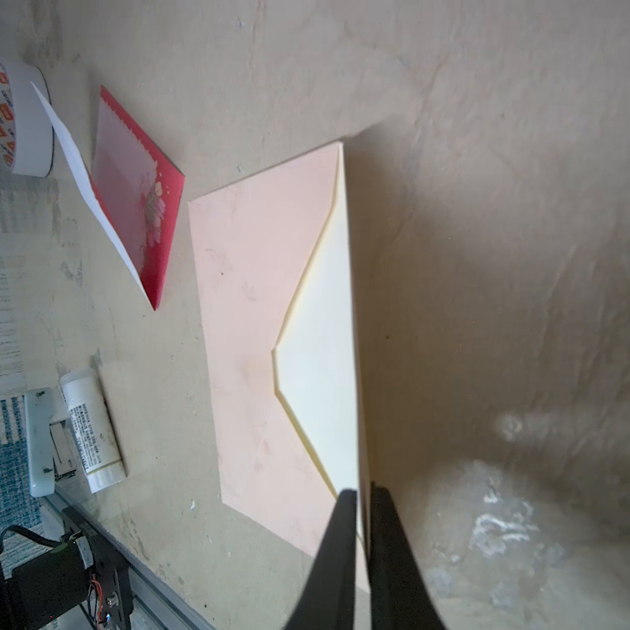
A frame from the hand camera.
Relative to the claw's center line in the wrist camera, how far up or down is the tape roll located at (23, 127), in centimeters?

Go 8.2 cm up.

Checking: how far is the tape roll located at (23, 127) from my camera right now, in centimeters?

Maybe 29.8 cm.

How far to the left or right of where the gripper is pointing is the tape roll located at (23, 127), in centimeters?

I'd say 28.2 cm left.

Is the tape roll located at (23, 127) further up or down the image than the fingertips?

In the image, the tape roll located at (23, 127) appears further up.

